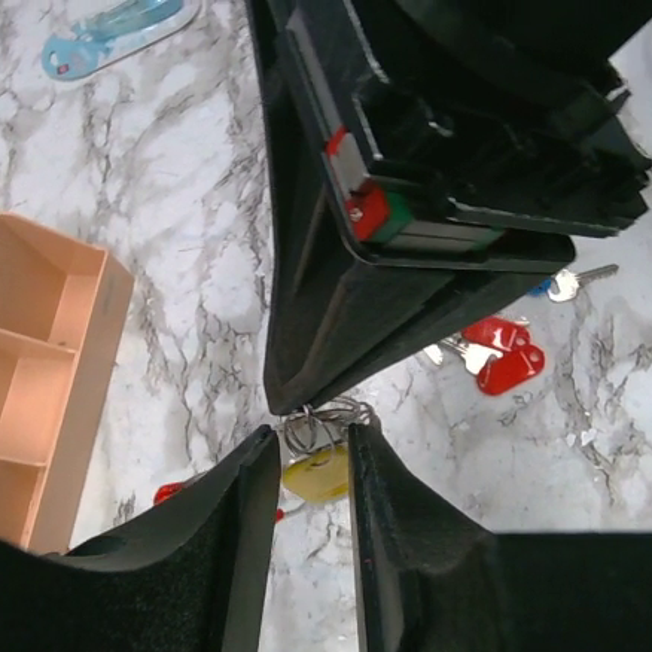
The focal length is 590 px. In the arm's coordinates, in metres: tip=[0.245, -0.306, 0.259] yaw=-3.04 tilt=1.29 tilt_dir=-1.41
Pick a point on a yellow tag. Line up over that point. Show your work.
Yellow tag: at (317, 480)
Spot straight below the gripper: (330, 458)
Offset right in the image ≈ -0.006 m
Offset up in the image ≈ -0.004 m
Image right, in the arm's axes = (cos(yaw), sin(yaw)) = (cos(-3.04), sin(-3.04)) = (-0.995, -0.101)
Image up, in the arm's axes = (-sin(yaw), cos(yaw)) = (0.101, -0.995)
Move = offset right · image right + offset up · image up = -0.006 · (-0.995, -0.101) + (-0.004) · (0.101, -0.995) = (0.006, 0.005) m
Target = tip + move = (0.245, -0.306) + (0.006, 0.005) = (0.251, -0.301) m
Distance to move = √(0.006² + 0.005²) = 0.008 m
Lined up already (within 0.02 m)? 0.008 < 0.02, so yes
